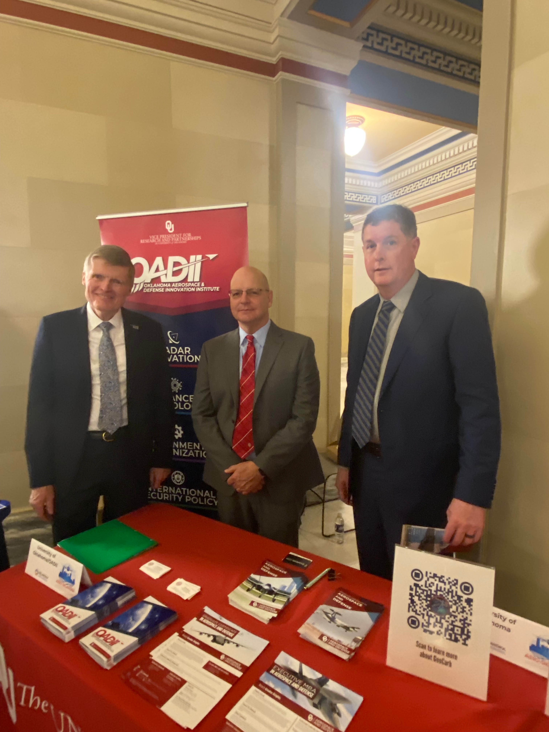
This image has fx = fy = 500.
Looking through the camera, the green folder is about 138 cm away.
The range from the camera to the aerospace and defense brochure at (195, 668) is 97 cm.
Measured in 3D, the distance from the green folder at (107, 545) to the man in gray suit at (258, 414) is 65 cm.
The man in dark blue suit at (416, 400) lies at a distance from the aerospace and defense brochure at (195, 668) of about 86 cm.
From the camera's viewpoint, the farther of the man in gray suit at (258, 414) and the man in dark blue suit at (416, 400) is the man in gray suit.
The camera is separated from the spot at pixel (120, 455) by 176 cm.
Between the spot at pixel (406, 626) and the spot at pixel (516, 185), the one lying at greater depth is the spot at pixel (516, 185).
In the real scene, the spot at pixel (69, 502) and the spot at pixel (120, 455) are separated by 23 cm, point to point.
